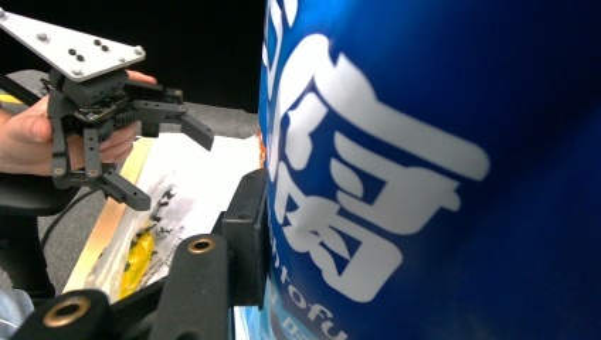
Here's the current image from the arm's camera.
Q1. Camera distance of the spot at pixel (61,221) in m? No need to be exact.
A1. 0.91 m

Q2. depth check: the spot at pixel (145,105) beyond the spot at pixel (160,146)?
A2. nope

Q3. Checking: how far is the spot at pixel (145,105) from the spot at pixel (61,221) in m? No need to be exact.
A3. 0.87 m

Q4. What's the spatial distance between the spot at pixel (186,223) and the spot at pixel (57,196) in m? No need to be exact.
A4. 0.15 m

